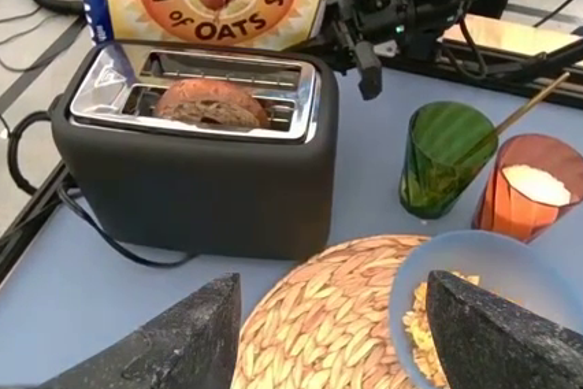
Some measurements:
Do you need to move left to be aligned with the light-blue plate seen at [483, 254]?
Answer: No
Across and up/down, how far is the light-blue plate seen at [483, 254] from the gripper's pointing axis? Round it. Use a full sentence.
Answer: The in-plane displacement from the gripper axis to the light-blue plate seen at [483, 254] amounts to 16 centimetres right and 13 centimetres down.
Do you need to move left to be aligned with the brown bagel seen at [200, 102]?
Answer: Yes
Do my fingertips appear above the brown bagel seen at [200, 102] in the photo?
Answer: No.
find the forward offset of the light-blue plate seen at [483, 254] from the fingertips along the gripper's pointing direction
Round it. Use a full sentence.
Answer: In the gripper's forward direction, the gap from the tips to the light-blue plate seen at [483, 254] measures 29 centimetres.
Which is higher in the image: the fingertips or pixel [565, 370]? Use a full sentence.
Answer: In the image, the fingertips appear higher than pixel [565, 370].
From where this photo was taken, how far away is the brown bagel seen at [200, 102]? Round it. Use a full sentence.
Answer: The camera is separated from the brown bagel seen at [200, 102] by 34 centimetres.
